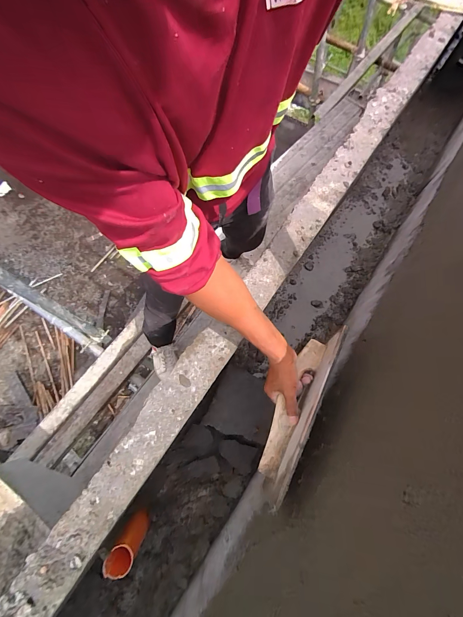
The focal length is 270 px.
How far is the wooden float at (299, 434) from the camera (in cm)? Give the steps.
Edges: (342, 326), (275, 511)
Actual size ~ 37.1 cm
Size in pixels = sqrt((342 - 275)**2 + (511 - 326)**2) = 197 px
Depth = focal length * actual size / size in pixels = 270 * 37.1 / 197 = 50.8 cm
